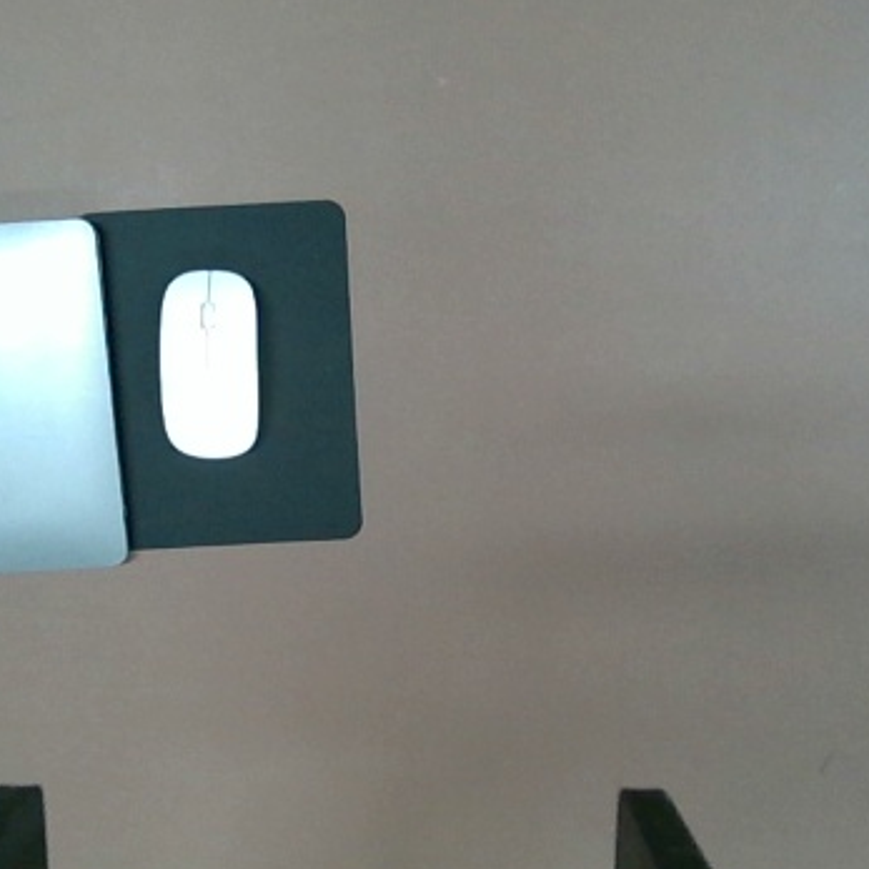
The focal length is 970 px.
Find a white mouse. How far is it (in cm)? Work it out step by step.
Location: (209, 309)
Edge pixels: (210, 271), (210, 459)
Size in pixels = 459 − 271 = 188 px
Actual size ≈ 11.3 cm
Distance from the camera = focal length × actual size ÷ size in pixels = 970 × 11.3 ÷ 188 = 58.3 cm
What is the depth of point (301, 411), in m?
0.602
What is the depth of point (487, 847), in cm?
65.2
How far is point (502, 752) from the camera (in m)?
0.641
